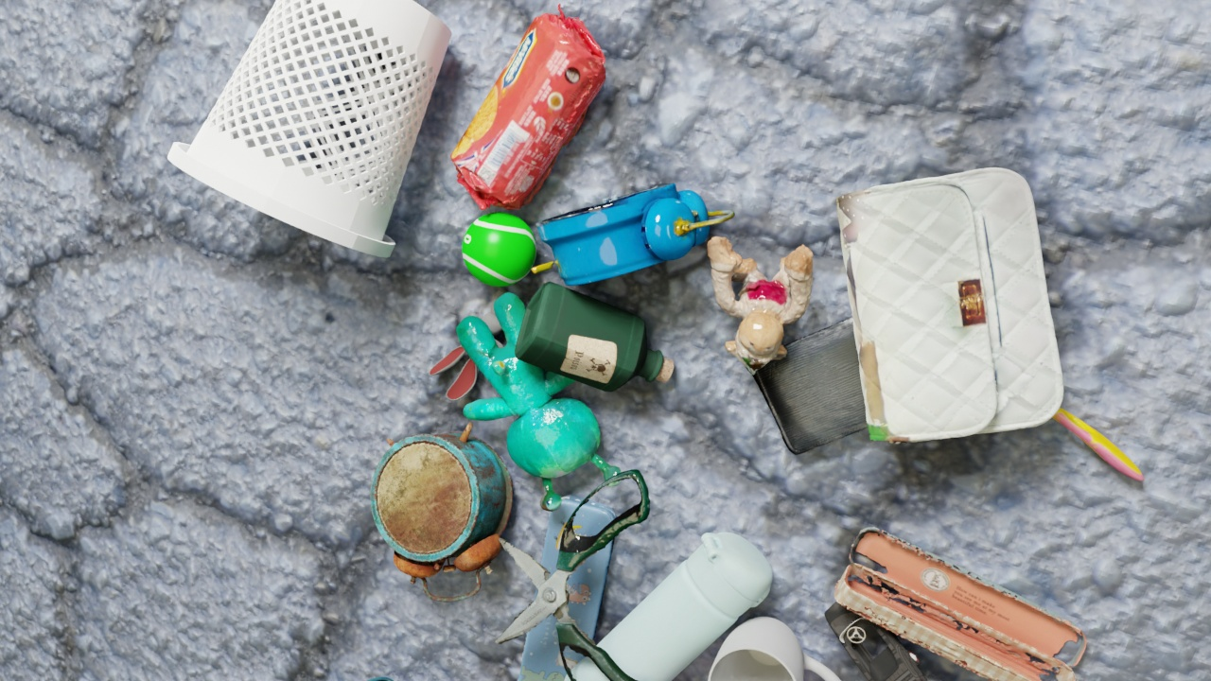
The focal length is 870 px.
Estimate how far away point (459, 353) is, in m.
0.787
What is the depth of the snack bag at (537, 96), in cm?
73.7
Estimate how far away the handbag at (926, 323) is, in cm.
63.6
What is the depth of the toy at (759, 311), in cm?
69.1
